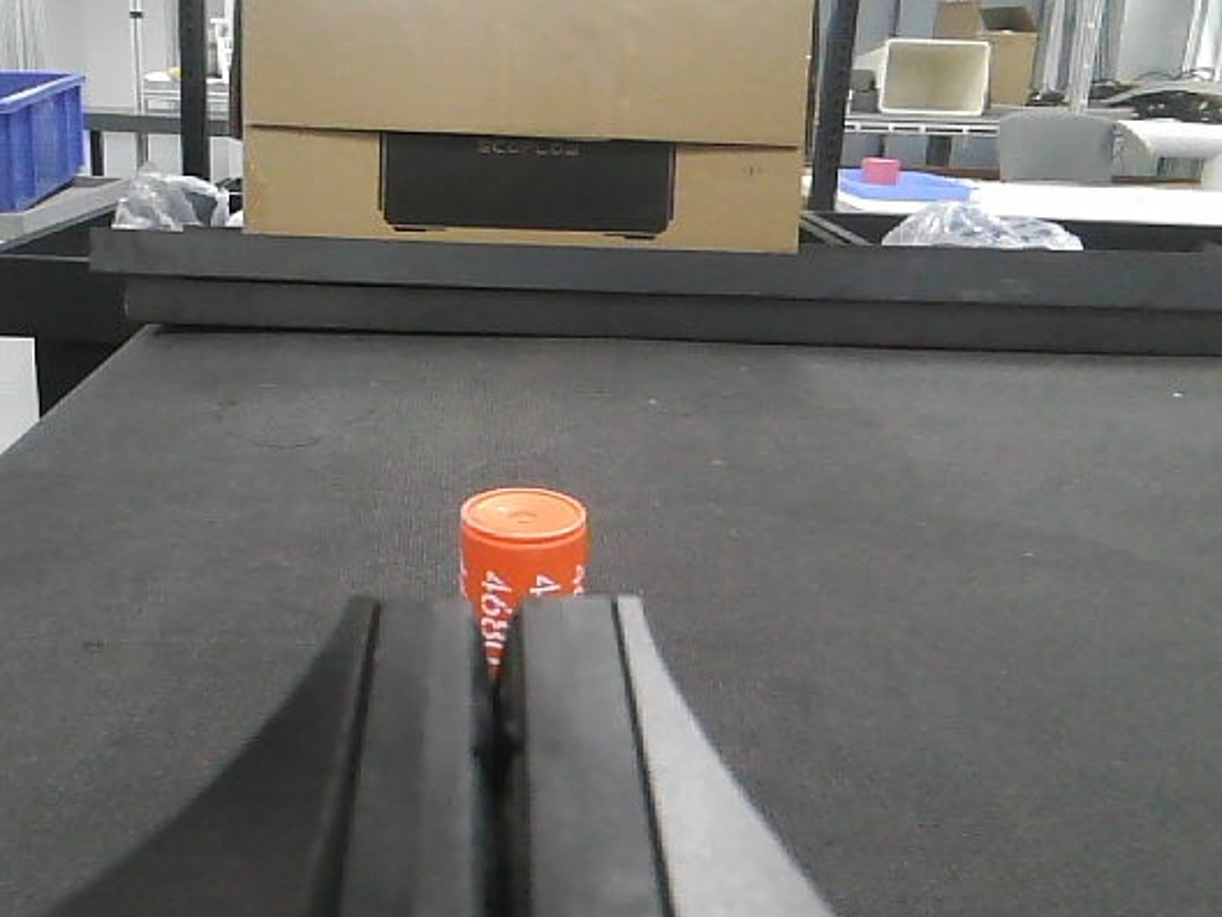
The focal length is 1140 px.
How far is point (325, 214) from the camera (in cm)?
90.6
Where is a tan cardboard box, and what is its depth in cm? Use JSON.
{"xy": [676, 72], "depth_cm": 90.1}
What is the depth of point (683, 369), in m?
0.85
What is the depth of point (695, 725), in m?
0.09
